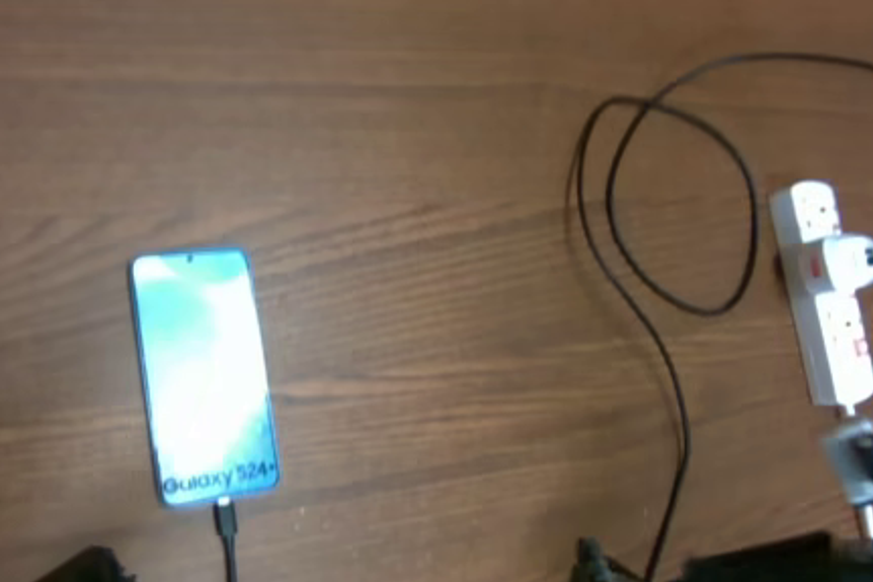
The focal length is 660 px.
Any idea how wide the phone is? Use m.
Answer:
0.07 m.
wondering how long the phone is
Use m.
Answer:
0.15 m.
